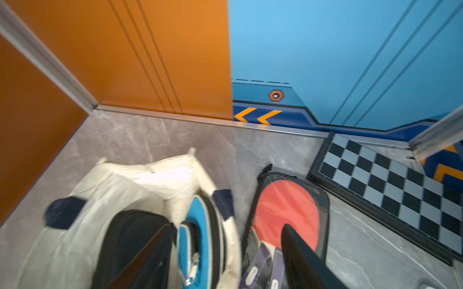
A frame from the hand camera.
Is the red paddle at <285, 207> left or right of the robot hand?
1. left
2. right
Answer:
2
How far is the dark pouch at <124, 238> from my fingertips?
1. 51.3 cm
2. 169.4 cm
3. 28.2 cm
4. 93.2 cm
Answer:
3
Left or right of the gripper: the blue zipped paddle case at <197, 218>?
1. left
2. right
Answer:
1
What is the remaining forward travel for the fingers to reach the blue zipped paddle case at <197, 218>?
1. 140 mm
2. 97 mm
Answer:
1
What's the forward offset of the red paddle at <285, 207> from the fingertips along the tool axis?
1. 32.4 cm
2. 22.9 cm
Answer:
2
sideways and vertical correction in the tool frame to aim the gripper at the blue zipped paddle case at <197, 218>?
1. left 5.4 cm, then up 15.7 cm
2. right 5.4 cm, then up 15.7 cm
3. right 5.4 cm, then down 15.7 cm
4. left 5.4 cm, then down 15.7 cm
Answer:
4
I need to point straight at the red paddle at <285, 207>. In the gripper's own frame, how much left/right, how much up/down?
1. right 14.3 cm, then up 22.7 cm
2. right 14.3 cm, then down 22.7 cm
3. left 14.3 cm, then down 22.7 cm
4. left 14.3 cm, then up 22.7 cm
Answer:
2
